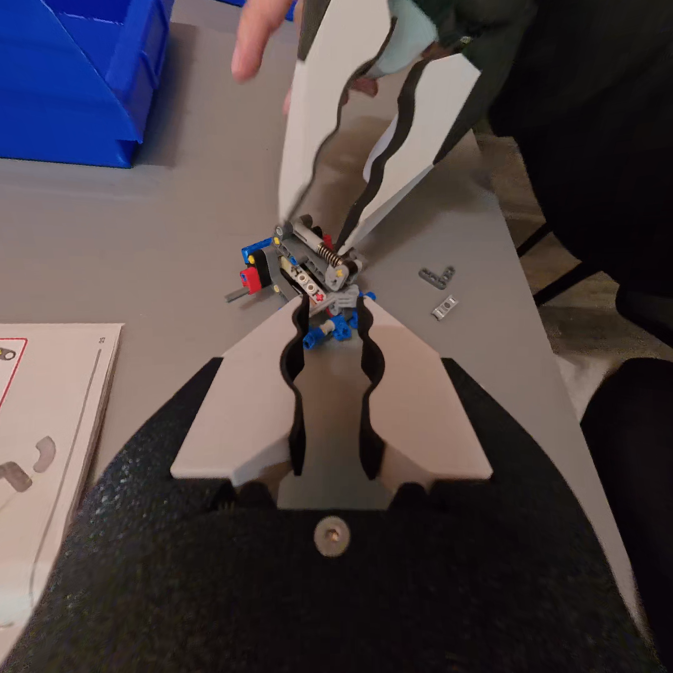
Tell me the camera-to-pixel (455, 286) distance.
approx. 23.2 cm

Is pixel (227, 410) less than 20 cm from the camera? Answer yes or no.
yes

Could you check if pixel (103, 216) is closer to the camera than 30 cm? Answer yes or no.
yes

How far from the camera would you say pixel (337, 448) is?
approx. 17.2 cm

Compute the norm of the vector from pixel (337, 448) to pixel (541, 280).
approx. 145.0 cm

